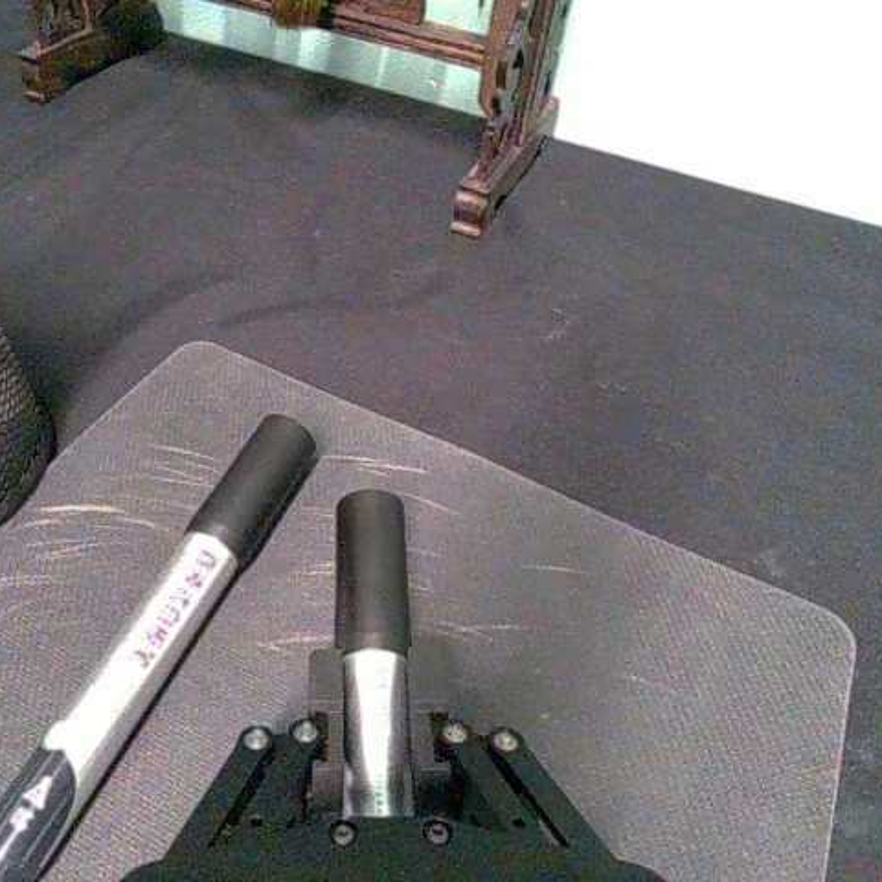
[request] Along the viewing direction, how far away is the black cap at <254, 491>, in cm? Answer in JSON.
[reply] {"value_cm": 20.3}
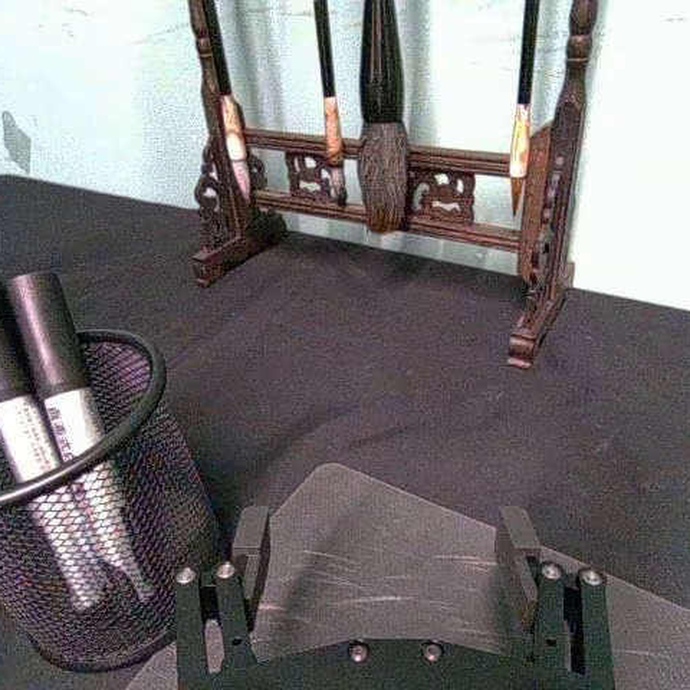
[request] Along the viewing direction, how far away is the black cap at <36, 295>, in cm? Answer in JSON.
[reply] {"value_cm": 20.1}
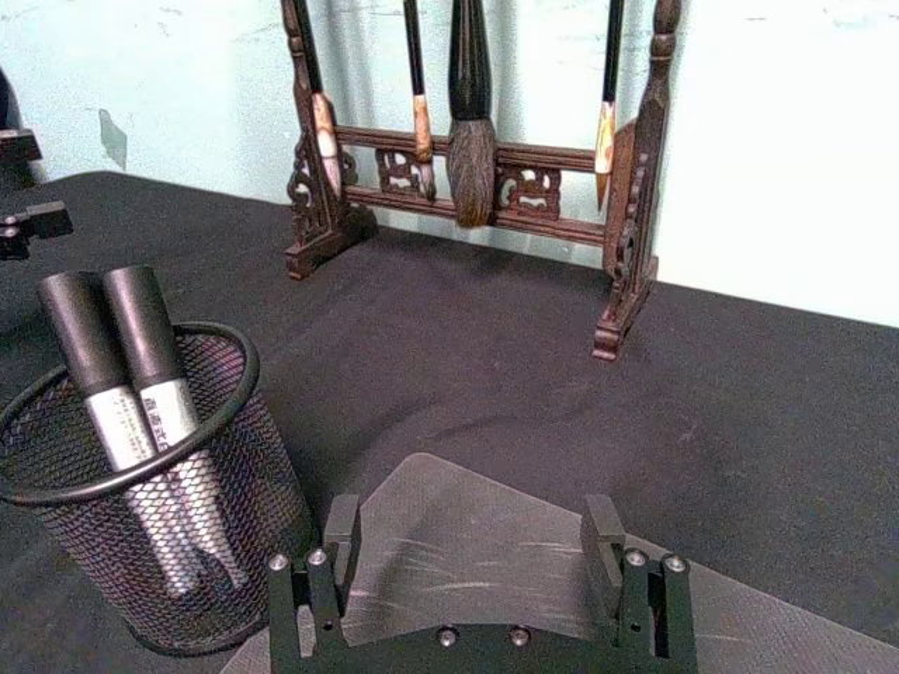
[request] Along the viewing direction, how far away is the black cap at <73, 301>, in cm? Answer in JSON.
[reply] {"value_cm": 19.2}
